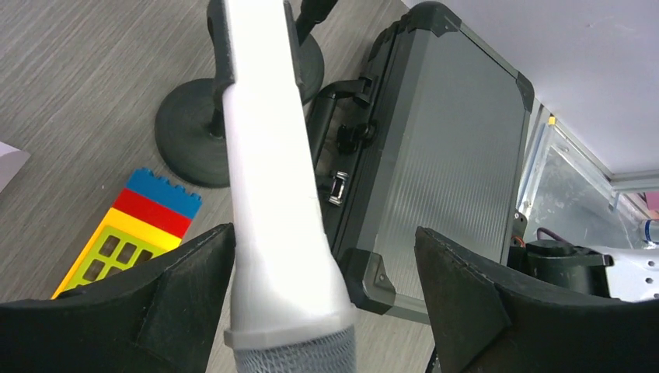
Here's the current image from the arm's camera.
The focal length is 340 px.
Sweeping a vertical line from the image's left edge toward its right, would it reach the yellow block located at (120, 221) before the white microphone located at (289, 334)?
Yes.
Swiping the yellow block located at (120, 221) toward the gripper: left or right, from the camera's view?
Right.
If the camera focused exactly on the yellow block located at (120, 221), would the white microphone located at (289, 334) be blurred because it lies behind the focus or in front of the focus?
In front of the focus.
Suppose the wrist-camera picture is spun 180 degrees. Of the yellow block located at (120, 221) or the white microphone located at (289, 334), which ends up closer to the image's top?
The white microphone.
